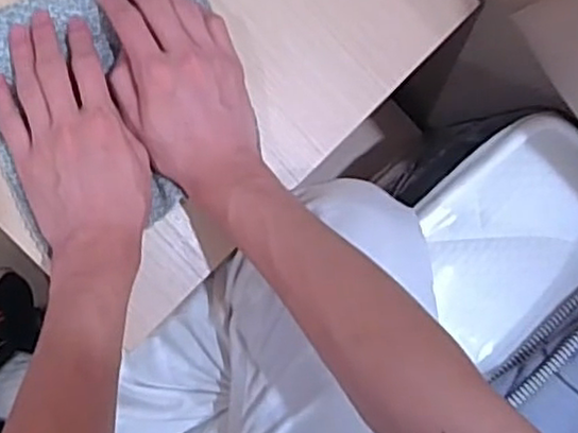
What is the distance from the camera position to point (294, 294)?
0.419 metres

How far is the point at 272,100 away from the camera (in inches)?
21.81

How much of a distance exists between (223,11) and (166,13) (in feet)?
0.210

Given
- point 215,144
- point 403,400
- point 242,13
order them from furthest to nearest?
1. point 242,13
2. point 215,144
3. point 403,400

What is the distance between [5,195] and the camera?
0.498 m

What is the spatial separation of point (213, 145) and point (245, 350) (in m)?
0.153

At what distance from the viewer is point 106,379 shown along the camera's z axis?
1.345 feet

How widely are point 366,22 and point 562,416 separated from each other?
348mm

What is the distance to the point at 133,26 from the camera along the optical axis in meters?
0.487

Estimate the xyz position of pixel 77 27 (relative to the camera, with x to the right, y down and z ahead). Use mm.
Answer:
(-155, -138, 501)

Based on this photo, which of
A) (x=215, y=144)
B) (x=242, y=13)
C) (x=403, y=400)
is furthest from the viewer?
(x=242, y=13)

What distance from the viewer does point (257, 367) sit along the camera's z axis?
0.516 meters

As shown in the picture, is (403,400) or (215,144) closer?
(403,400)

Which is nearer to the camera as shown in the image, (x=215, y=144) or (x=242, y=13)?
(x=215, y=144)

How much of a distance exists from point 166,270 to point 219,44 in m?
0.173

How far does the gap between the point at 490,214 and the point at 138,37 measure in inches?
12.93

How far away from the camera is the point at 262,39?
1.824 ft

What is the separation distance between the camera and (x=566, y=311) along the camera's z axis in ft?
1.977

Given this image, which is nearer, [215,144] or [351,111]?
[215,144]

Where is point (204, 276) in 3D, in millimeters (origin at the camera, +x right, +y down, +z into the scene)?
(-66, 46, 537)

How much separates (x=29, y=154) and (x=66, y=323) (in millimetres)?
130

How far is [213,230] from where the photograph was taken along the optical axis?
1.754 feet

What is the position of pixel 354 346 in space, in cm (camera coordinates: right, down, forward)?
(3.3, 6.9, 38.1)
